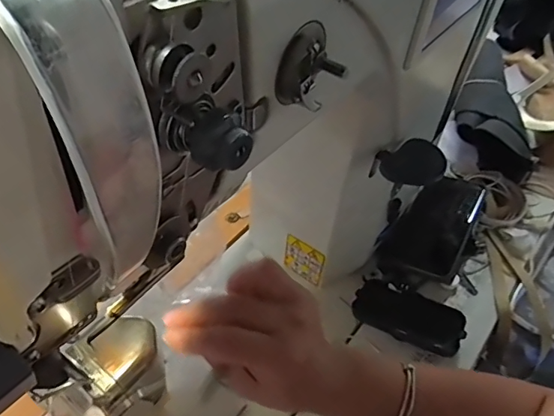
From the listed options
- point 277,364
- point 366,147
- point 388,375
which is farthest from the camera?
point 366,147

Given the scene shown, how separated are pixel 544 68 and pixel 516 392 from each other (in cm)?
62.9

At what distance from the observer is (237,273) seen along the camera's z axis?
0.308 m

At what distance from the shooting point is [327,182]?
45.8 cm

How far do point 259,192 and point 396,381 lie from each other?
0.241 meters

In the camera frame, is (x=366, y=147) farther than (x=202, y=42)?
Yes

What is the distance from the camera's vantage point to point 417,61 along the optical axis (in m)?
0.678

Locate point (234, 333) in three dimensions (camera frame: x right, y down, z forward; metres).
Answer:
(-0.025, 0.075, 0.289)

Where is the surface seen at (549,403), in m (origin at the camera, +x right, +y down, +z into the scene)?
(0.205, 0.147, 0.374)

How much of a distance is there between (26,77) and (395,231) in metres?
0.661

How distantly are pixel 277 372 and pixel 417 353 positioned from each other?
0.824 feet

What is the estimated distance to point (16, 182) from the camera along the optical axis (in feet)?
0.466

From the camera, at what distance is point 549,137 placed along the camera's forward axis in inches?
26.90

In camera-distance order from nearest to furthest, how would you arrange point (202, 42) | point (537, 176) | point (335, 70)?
point (202, 42)
point (335, 70)
point (537, 176)

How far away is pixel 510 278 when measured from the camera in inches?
22.32

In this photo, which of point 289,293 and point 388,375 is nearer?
point 289,293

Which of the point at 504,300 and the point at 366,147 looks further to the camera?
the point at 504,300

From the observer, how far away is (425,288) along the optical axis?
22.29 inches

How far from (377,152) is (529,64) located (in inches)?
21.82

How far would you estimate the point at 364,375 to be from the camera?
34.0 cm

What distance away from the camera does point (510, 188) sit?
64.4 centimetres

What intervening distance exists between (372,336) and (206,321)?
0.269 metres

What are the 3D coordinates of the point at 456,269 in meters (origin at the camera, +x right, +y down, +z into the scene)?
(0.206, 0.070, 0.565)
